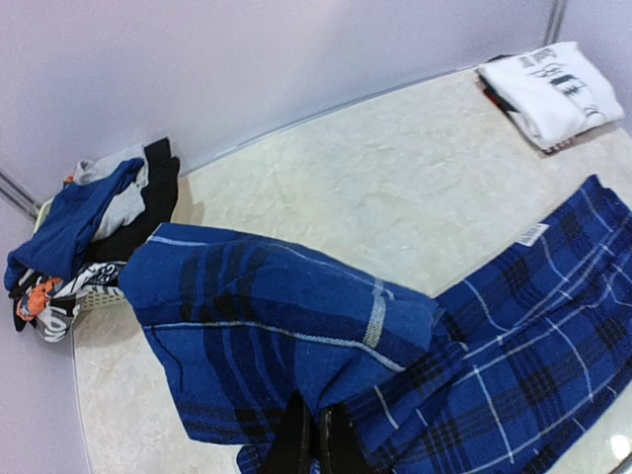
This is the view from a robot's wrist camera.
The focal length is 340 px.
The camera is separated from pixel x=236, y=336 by 9.5 centimeters.
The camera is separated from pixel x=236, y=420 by 10.1 centimeters.
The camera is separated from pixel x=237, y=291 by 9.1 centimeters.
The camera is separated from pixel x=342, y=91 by 57.6 centimeters.
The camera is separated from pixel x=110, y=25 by 33.5 centimeters.
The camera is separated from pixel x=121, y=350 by 42.3 centimeters.
